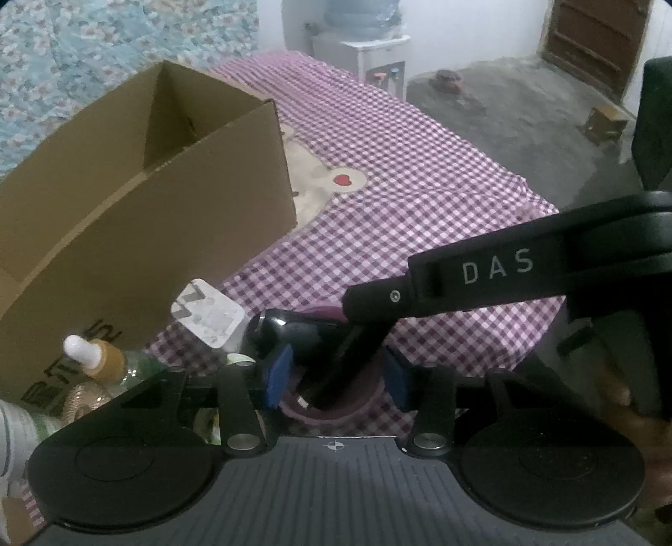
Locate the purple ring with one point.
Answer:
(332, 413)

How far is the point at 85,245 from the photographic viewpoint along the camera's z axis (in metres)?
0.117

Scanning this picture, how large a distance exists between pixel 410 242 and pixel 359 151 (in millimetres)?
118

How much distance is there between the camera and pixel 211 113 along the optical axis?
220 mm

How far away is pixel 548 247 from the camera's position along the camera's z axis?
0.198ft

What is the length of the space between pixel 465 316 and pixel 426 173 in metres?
0.142

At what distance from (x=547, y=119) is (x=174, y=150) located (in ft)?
5.576

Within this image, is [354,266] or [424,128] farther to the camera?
[424,128]

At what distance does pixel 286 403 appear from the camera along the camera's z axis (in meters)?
0.157

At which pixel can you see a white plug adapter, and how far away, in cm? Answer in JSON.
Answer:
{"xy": [208, 316], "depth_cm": 15.8}

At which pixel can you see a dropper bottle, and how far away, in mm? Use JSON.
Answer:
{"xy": [96, 357], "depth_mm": 110}

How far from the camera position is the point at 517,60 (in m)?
1.627

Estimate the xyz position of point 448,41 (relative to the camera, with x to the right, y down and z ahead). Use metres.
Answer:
(0.566, -1.208, 1.207)

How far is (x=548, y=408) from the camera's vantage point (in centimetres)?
6.5

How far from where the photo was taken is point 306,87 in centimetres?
36.8

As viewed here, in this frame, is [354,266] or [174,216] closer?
[174,216]

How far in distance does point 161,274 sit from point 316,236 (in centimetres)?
11.7

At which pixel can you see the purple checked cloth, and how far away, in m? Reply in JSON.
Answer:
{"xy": [419, 188], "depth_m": 0.262}

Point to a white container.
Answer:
[17, 433]

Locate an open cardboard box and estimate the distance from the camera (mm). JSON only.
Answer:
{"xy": [168, 218], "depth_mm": 149}

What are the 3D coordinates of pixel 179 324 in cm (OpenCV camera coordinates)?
(-11.4, 3.4, 20.4)

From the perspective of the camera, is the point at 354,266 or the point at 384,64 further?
the point at 384,64

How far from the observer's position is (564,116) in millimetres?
1243
